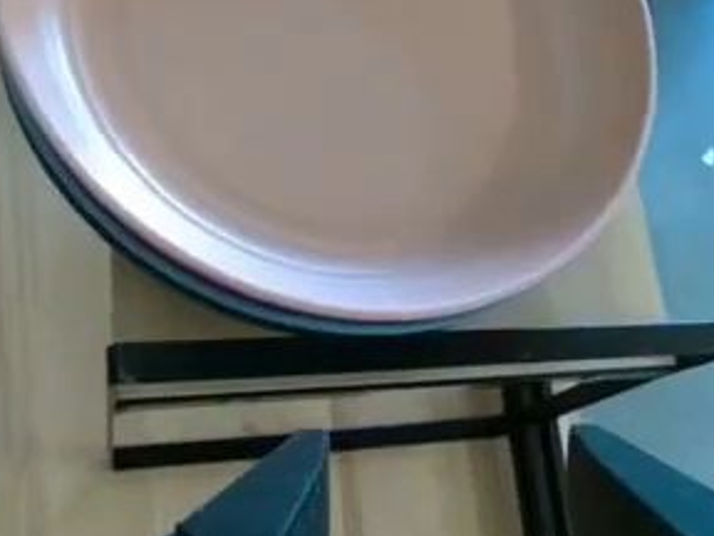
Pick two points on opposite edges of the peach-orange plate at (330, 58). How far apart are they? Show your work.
True size ≈ 18.8 cm
Edge pixels: (18, 100), (653, 100)
Size in the image = 653 - 18 = 635 px
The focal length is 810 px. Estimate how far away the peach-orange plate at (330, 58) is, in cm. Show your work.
Depth = focal length · true size / size in the image = 810 · 18.8 / 635 = 24.0 cm
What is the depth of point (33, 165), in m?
0.390
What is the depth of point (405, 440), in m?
0.414
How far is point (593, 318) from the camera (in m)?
0.269
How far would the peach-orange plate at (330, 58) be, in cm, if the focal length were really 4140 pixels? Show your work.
Depth = focal length · true size / size in the image = 4140 · 18.8 / 635 = 122.6 cm
